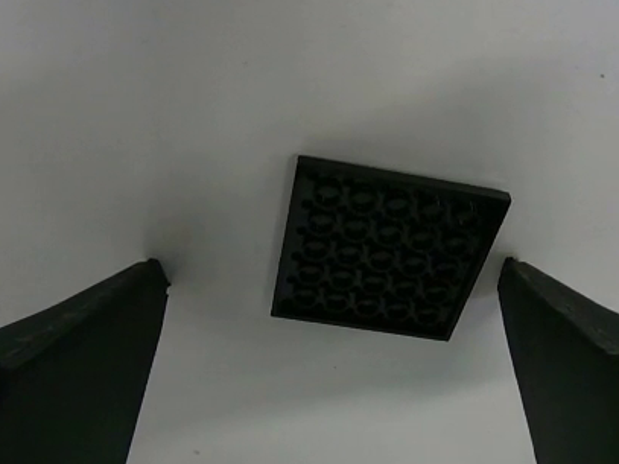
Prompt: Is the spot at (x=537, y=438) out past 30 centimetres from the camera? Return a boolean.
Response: false

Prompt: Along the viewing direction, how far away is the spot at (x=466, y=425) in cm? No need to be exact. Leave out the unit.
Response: 19

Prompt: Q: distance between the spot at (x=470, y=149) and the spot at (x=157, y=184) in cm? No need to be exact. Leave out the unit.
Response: 7

